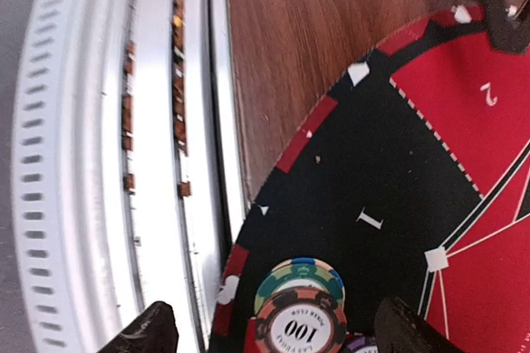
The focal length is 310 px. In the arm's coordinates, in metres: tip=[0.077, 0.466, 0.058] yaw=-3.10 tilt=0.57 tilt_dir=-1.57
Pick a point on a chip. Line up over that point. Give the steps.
Chip: at (300, 323)
Spot straight below the gripper: (274, 296)
Offset right in the image ≈ 0.011 m
Offset up in the image ≈ -0.012 m
Image right, in the arm's axes = (cos(yaw), sin(yaw)) = (cos(-3.10), sin(-3.10)) = (-0.999, -0.042)
Image up, in the arm's axes = (-sin(yaw), cos(yaw)) = (0.042, -0.999)
Move = offset right × image right + offset up × image up = 0.011 × (-0.999, -0.042) + (-0.012) × (0.042, -0.999) = (-0.011, 0.012) m
Target = tip + move = (0.077, 0.466) + (-0.011, 0.012) = (0.066, 0.478) m
Length of the move = √((-0.011)² + 0.012²) = 0.016 m
Lined up before the move (within 0.02 m)? 0.016 < 0.02, so yes
